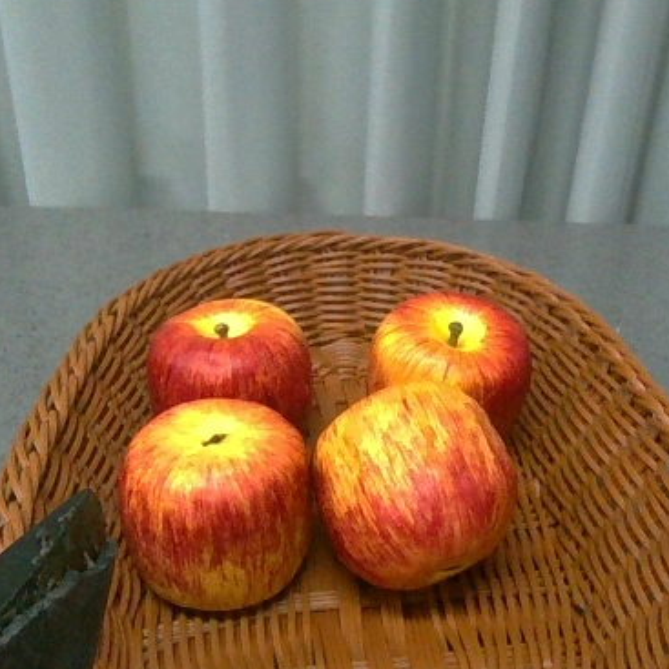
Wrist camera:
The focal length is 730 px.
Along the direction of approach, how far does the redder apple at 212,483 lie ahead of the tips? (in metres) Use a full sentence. The forward offset of the redder apple at 212,483 from the gripper's fingertips along the gripper's pointing direction is 0.099 metres.
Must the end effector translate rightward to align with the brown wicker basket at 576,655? Yes
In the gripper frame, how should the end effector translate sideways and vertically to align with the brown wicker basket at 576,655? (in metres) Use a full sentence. In the gripper's frame, pointing the fingers straight at the brown wicker basket at 576,655 calls for a shift of 0.073 metres to the right and 0.141 metres down.
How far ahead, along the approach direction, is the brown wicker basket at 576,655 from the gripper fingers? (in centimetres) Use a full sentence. The axial distance from the jaws to the brown wicker basket at 576,655 is 8.1 centimetres.
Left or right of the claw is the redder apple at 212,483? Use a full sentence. Horizontally, the redder apple at 212,483 is offset from the gripper to the left.
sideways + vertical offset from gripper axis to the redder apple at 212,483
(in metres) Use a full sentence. The in-plane displacement from the gripper axis to the redder apple at 212,483 amounts to 0.046 metres to the left and 0.082 metres down.
